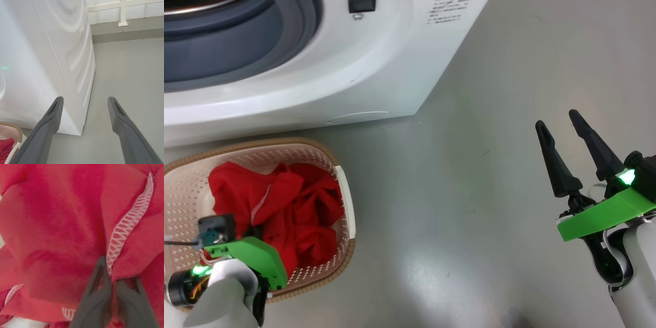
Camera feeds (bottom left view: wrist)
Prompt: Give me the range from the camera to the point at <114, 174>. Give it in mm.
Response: about 106 millimeters

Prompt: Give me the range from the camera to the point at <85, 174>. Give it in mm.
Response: about 112 millimeters

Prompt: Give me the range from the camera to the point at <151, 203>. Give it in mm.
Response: about 97 millimeters

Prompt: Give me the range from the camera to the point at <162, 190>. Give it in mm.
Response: about 100 millimeters

